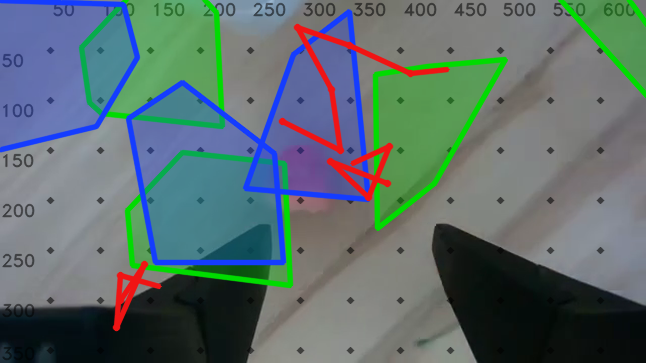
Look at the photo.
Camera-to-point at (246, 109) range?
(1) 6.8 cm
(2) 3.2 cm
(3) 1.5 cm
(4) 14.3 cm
(4) 14.3 cm
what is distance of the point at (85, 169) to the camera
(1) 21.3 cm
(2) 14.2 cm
(2) 14.2 cm
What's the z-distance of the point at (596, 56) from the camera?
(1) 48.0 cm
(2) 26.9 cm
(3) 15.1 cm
(3) 15.1 cm
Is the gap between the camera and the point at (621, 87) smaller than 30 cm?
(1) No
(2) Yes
(2) Yes
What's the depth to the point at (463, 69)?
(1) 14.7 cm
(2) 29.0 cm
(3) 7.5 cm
(1) 14.7 cm
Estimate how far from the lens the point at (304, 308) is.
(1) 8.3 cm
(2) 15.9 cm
(2) 15.9 cm
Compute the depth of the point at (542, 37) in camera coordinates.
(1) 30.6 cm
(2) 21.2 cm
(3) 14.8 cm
(3) 14.8 cm
